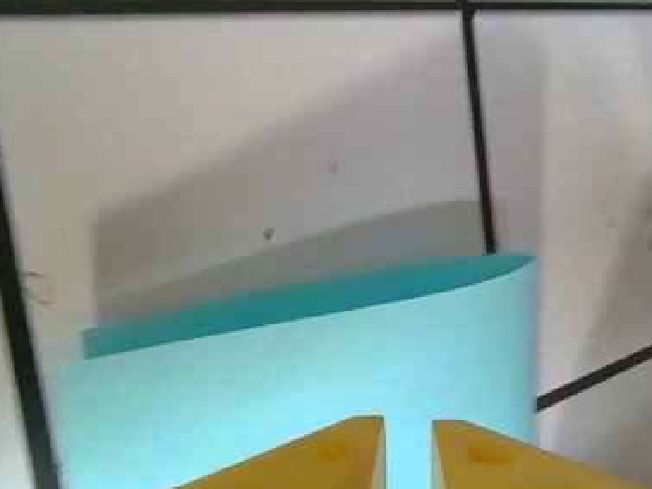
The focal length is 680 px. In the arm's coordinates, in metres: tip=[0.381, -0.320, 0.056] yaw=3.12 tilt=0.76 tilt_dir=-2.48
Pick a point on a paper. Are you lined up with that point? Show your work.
Paper: pixel (316, 356)
Where the gripper would land if lowered straight down: (265, 381)
Error right in the picture ≈ 0.011 m
Error up in the picture ≈ 0.004 m
Picture right, in the arm's axes = (cos(yaw), sin(yaw)) = (cos(3.12), sin(3.12)) = (-1.000, 0.022)
Picture up, in the arm's axes = (-sin(yaw), cos(yaw)) = (-0.022, -1.000)
Move = error right × picture right + error up × picture up = 0.011 × (-1.000, 0.022) + 0.004 × (-0.022, -1.000) = (-0.011, -0.004) m
Target = tip + move = (0.381, -0.320) + (-0.011, -0.004) = (0.370, -0.324) m
Length of the move = √((-0.011)² + (-0.004)²) = 0.012 m
Lined up (within 0.02 m)? 0.012 < 0.02, so yes
